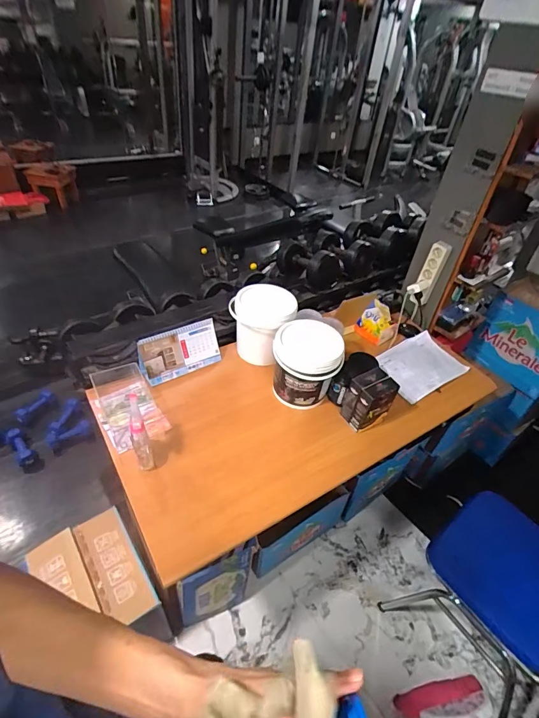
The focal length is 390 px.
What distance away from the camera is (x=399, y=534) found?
5.977 ft

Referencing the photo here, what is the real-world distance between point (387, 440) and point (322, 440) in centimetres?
20.9

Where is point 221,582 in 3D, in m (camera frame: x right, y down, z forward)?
(-0.163, 0.759, 1.311)

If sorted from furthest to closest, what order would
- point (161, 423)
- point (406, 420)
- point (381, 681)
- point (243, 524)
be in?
1. point (381, 681)
2. point (406, 420)
3. point (161, 423)
4. point (243, 524)

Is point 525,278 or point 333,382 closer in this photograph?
point 333,382

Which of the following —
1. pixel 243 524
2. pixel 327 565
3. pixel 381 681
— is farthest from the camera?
pixel 327 565

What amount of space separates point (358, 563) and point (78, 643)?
5.342ft

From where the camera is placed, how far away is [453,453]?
77.85 inches

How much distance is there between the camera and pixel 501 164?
1.235 m

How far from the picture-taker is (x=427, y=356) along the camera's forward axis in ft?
4.841

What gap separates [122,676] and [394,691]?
5.029 feet

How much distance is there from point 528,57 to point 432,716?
2013 millimetres

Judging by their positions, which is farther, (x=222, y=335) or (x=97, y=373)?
(x=222, y=335)

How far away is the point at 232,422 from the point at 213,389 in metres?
0.152

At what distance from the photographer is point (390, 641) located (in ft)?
4.858

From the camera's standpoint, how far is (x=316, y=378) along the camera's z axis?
1.061 meters

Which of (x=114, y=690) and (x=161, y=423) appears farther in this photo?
(x=161, y=423)

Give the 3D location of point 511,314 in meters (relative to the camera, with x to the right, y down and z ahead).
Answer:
(1.107, -0.205, 1.761)

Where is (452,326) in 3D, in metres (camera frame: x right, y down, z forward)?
(0.772, -0.136, 1.626)

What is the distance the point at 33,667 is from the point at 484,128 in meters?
1.647

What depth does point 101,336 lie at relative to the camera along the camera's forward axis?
135.3 cm

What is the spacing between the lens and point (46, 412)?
2181mm

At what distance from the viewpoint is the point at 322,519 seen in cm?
160.2
